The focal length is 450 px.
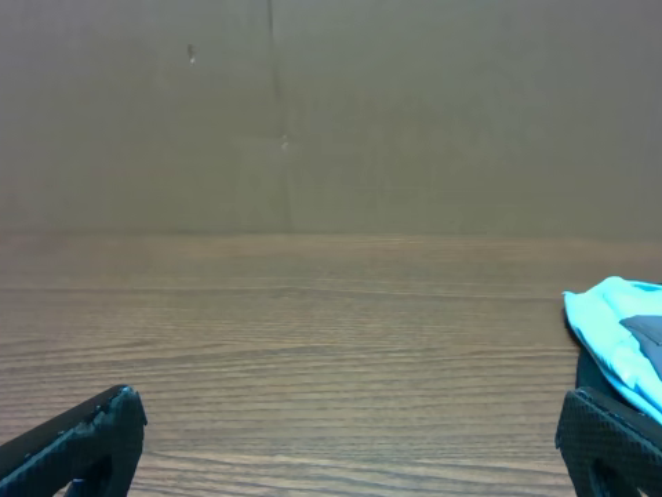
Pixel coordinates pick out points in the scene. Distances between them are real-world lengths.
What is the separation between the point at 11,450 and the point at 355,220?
566 mm

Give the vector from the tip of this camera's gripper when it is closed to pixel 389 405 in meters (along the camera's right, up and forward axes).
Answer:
(0.042, -0.087, 0.251)

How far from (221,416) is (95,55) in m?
0.46

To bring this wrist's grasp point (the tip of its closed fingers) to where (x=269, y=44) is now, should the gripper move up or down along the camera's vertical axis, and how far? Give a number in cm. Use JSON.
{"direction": "up", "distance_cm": 27.4}

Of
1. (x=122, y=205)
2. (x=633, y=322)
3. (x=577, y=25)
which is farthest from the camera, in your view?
(x=122, y=205)

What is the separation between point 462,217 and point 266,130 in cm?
28.5

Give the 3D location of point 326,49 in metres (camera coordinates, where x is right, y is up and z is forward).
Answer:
(-0.005, 0.234, 0.524)

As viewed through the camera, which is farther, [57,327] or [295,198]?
[295,198]

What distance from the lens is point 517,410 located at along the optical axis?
13.13 inches

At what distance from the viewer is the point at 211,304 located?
0.49m

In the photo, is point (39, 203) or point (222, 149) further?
point (39, 203)

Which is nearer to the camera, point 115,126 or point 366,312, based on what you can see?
point 366,312

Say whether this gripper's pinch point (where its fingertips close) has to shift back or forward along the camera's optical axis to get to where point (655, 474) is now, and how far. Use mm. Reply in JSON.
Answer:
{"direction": "back", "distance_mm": 30}

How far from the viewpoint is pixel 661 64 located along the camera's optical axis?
1.638 feet

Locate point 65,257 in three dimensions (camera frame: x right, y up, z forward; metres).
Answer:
(-0.350, -0.012, 0.603)

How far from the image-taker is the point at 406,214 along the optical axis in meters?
0.61

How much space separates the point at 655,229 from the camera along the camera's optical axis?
0.59 meters

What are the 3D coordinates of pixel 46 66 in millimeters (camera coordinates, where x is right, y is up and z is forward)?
(-351, 224, 563)

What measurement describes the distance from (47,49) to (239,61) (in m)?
0.23

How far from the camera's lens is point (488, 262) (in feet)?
1.80

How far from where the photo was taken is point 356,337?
424 millimetres

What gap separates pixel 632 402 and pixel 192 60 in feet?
1.84

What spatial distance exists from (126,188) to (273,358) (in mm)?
372

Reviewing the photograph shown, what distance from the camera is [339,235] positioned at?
2.082 ft

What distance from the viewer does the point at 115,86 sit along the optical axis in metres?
0.57

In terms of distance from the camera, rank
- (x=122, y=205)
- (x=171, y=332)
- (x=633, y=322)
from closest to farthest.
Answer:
(x=633, y=322) → (x=171, y=332) → (x=122, y=205)

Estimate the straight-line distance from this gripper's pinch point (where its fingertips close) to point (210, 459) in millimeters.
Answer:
254
